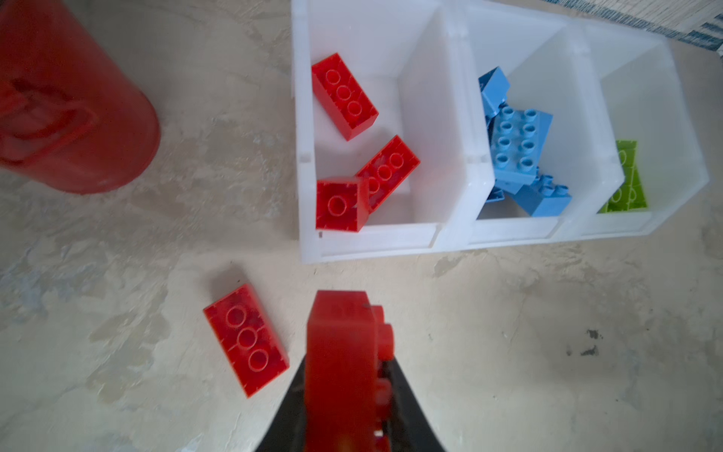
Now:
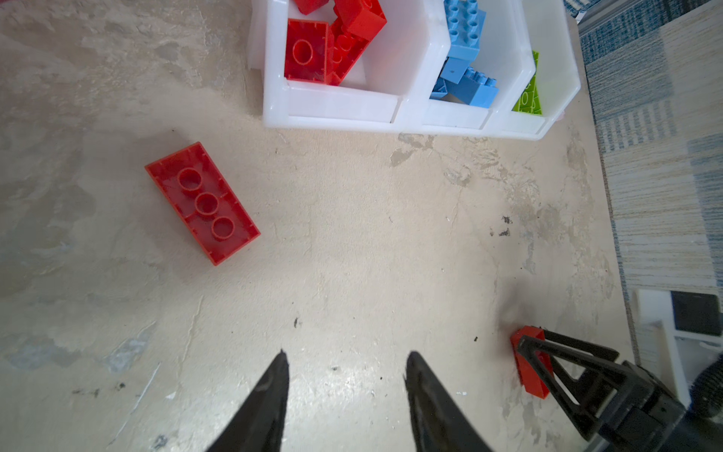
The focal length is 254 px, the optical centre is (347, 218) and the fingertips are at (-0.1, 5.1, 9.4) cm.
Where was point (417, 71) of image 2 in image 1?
[456, 206]
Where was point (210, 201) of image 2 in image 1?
[250, 336]
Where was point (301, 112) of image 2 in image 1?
[334, 251]
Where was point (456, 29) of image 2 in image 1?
[506, 154]
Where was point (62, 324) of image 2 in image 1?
[139, 429]
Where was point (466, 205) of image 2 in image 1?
[532, 317]
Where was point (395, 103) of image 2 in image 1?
[433, 230]
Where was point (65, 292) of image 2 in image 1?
[144, 401]
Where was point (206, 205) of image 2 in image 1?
[246, 339]
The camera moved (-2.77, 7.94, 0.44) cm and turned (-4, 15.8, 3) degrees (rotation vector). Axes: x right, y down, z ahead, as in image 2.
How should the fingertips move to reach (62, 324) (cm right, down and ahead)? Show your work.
Same point in image 1: (139, 429)
Lens distortion: small
Corrected for the turn = (139, 429) rotated by (4, -15.8, -3) degrees = (22, 477)
Shift in y = 477 - 324 = 153 px
Pixels from centre = 477 - 218 = 259 px
Depth = (focal length * move down - pixels from centre * move ahead) / shift = (254 * 7.94 - 259 * 0.44) / 153 = (2016.76 - 113.96) / 153 = 1902.8 / 153 = 12.4 cm
Right of the camera ≈ -14.0 cm
Down from the camera ≈ 4.9 cm
Offset = (right, down, depth) - fingertips = (-14.0, 4.9, 12.4) - (-0.1, 5.1, 9.4) = (-13.9, -0.2, 3.0) cm
If I closed now, would that point be between the fingertips? no
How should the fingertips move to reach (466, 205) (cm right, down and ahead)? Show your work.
Same point in image 1: (532, 317)
Lens distortion: small, but non-square pixels can throw off triangulation
Depth by eye ≈ 29.7 cm
Right of the camera ≈ 14.1 cm
Down from the camera ≈ -1.4 cm
Offset = (right, down, depth) - fingertips = (14.1, -1.4, 29.7) - (-0.1, 5.1, 9.4) = (14.2, -6.5, 20.3) cm
If I closed now, would that point be between the fingertips? no
